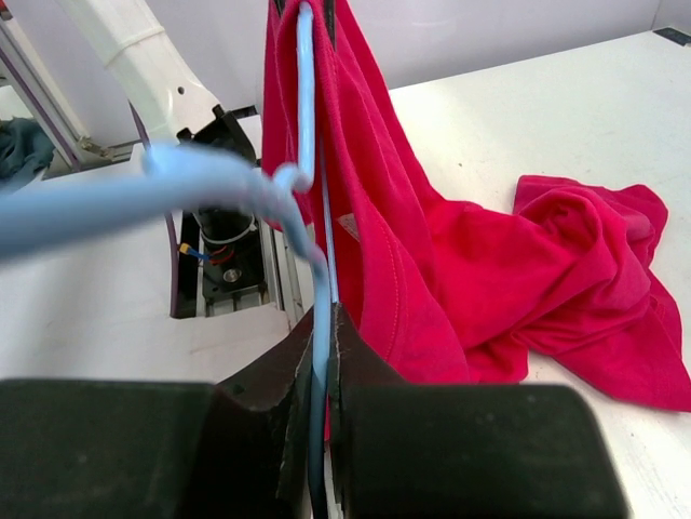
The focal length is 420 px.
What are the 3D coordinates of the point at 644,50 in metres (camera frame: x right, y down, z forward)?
(0.503, -0.363, 0.706)

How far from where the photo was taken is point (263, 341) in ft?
1.349

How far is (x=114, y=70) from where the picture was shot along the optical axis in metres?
0.373

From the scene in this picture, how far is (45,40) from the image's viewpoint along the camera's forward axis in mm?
598

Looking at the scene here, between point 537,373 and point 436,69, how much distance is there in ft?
1.969

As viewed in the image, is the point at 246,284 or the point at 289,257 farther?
the point at 289,257

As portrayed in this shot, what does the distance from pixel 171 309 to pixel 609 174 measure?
534mm

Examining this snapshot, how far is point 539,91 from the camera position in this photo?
660 mm

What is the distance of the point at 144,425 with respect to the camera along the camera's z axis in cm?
3.2

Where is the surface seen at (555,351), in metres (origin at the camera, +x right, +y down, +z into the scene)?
(0.171, 0.070, 0.342)

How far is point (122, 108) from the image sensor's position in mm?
685

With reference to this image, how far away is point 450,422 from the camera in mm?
32

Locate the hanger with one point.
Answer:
[307,107]

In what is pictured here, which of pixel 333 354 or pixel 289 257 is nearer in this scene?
pixel 333 354

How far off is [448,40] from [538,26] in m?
0.166

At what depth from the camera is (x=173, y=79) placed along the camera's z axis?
1.250 feet

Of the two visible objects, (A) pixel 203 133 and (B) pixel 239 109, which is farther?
(B) pixel 239 109

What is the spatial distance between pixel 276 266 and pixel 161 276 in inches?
5.53
